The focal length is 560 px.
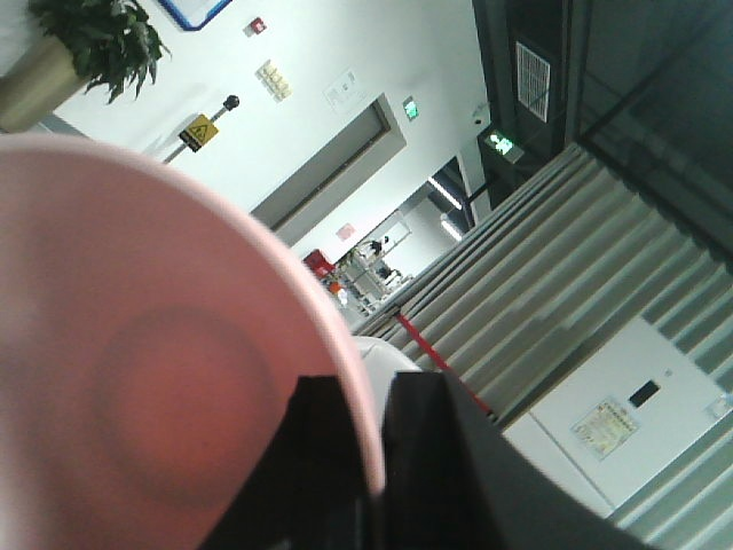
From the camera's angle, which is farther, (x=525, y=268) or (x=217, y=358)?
(x=525, y=268)

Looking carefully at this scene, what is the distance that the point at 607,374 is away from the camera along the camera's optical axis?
2.817 m

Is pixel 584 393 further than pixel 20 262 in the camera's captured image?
Yes

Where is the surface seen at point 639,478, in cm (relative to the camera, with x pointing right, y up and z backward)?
(127.1, -99.5, -261.6)

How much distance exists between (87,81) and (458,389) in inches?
138.15

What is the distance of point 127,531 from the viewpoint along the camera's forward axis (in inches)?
6.10

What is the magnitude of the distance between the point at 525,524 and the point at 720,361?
12.729 feet

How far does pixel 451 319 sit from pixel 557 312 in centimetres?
68.6

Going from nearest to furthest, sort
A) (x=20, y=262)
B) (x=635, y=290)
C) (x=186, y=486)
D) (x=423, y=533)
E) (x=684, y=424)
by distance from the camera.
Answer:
(x=423, y=533) < (x=20, y=262) < (x=186, y=486) < (x=684, y=424) < (x=635, y=290)

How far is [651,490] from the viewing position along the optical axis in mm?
3210

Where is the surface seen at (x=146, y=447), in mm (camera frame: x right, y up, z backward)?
(-62, -53, -161)

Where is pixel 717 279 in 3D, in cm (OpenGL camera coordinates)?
(215.2, -10.4, -345.5)

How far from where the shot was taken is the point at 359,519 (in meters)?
0.079

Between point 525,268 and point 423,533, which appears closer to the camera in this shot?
point 423,533

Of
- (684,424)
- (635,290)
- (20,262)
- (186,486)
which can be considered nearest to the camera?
(20,262)

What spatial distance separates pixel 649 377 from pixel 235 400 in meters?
3.005

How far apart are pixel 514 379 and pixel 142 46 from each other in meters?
2.931

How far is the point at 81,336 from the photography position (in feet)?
0.511

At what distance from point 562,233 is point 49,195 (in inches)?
156.44

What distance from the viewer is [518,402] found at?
3546mm

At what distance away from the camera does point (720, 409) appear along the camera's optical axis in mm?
2614

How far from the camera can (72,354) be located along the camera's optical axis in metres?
0.156

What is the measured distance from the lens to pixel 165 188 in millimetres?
123
